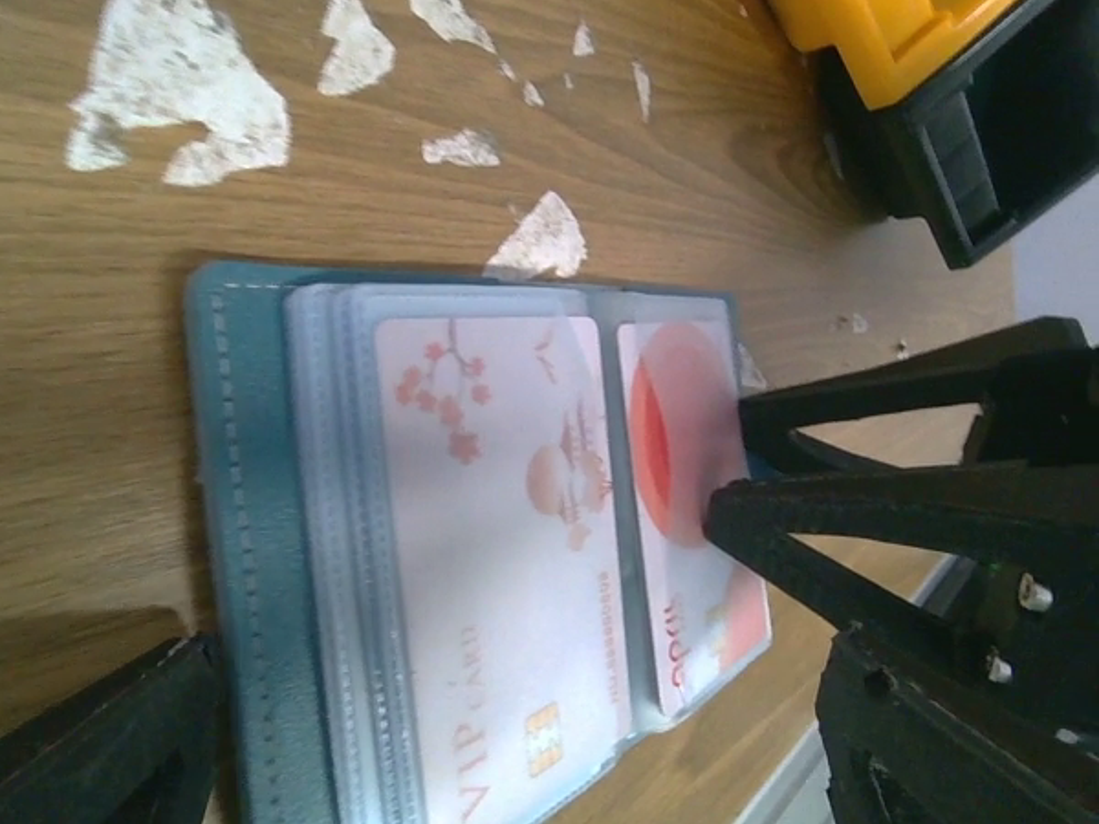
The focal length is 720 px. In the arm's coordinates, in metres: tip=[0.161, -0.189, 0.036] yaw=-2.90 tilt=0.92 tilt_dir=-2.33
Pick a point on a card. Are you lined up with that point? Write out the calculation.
Card: pixel (706, 601)
Spot straight below the gripper: (411, 646)
Offset right in the image ≈ 0.090 m
Offset up in the image ≈ -0.010 m, ignoring height (the point only appears above the landing spot because of the viewpoint)
Image right, in the arm's axes = (cos(yaw), sin(yaw)) = (cos(-2.90), sin(-2.90)) = (-0.971, -0.239)
Image up, in the arm's axes = (-sin(yaw), cos(yaw)) = (0.239, -0.971)
Move = offset right × image right + offset up × image up = 0.090 × (-0.971, -0.239) + (-0.010) × (0.239, -0.971) = (-0.090, -0.012) m
Target = tip + move = (0.161, -0.189) + (-0.090, -0.012) = (0.071, -0.201) m
Distance to move = √((-0.090)² + (-0.012)²) = 0.091 m
Lined up (within 0.02 m)? 0.091 ≥ 0.02, so no
